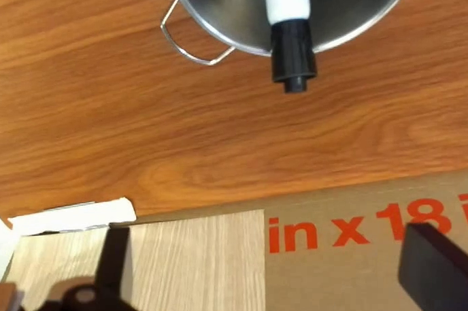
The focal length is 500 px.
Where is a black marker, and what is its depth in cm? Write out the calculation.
Pixel: (286, 70)
Endpoints: (268, 17), (310, 13)
Size in the image = √((310 − 268)² + (17 − 13)²) = 42 px
Physical size ≈ 1.5 cm
Distance = focal length × physical size / size in the image = 500 × 1.5 / 42 = 17.9 cm
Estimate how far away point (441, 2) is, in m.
0.248
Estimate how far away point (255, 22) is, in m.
0.223
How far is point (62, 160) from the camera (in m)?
0.363
